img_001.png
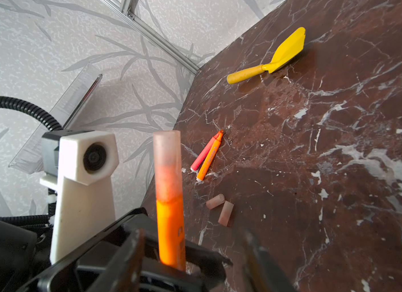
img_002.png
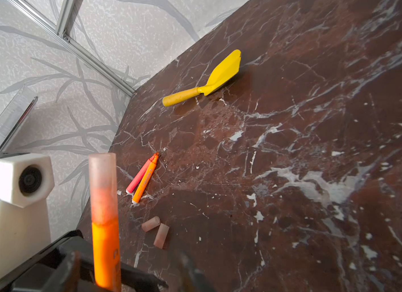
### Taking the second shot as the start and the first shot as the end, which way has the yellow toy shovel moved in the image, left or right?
right

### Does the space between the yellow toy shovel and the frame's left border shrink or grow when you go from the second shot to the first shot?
grow

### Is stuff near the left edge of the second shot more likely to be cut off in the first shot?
no

